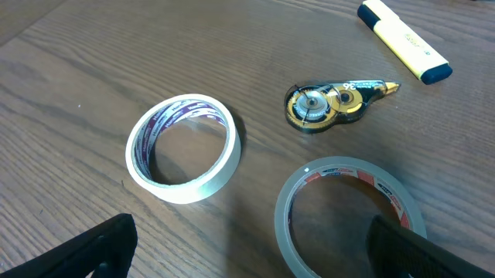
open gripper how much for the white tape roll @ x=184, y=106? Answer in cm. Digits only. 8.8
